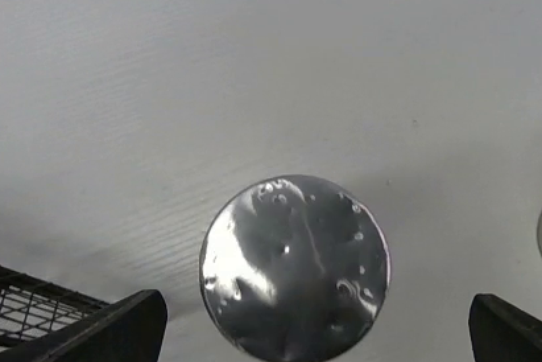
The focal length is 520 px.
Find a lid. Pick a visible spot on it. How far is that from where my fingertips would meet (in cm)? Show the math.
Where the fingertips would meet: pixel (316, 303), depth ≈ 14.9 cm
Lid: pixel (294, 270), depth ≈ 14.7 cm
Forward = object depth − fingertip depth = 14.7 − 14.9 = -0.2 cm
Right of the fingertips ≈ -0.6 cm
Down from the fingertips ≈ -1.0 cm
Distance = √(forward² + right² + down²) = √((-0.2)² + (-0.6)² + (-1.0)²) = 1.2 cm
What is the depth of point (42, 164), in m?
0.281
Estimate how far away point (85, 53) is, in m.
0.283
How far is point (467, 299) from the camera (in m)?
0.305
